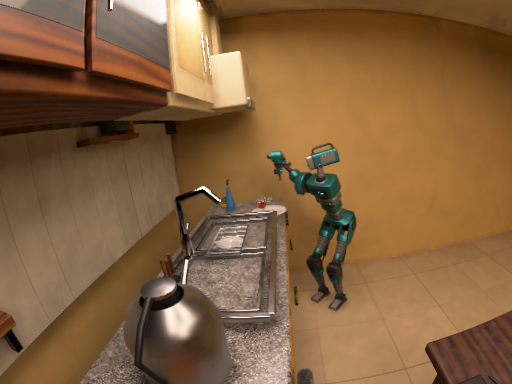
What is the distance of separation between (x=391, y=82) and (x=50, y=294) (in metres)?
2.999

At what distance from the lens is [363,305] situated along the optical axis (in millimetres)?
1996

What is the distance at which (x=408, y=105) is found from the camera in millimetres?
2227

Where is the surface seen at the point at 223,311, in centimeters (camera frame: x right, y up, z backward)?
(-11.6, -42.6, -85.9)

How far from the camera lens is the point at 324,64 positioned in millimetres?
2213

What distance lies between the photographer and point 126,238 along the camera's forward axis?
4.639ft

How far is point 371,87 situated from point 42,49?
254.6cm

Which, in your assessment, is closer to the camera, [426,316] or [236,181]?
[426,316]

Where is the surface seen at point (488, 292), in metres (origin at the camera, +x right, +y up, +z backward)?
(2.165, -0.936, -1.613)

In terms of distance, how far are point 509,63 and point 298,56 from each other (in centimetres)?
286.9

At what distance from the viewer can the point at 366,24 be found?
2.058 meters

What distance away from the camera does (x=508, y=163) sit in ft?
7.286

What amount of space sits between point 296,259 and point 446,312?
1.636 meters

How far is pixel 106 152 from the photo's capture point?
4.216 ft

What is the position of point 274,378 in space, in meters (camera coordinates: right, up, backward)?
(0.050, -0.500, -0.575)

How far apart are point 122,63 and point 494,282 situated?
3.210 metres

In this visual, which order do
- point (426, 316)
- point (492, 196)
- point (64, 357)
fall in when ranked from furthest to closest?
point (492, 196)
point (426, 316)
point (64, 357)

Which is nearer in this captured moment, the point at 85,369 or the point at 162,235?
the point at 85,369

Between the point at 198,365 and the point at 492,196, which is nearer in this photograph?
the point at 198,365

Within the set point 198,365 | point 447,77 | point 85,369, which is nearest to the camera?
point 198,365

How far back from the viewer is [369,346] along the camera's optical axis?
5.042 feet

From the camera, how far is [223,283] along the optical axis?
107.9 centimetres

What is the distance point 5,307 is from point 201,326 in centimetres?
74.0
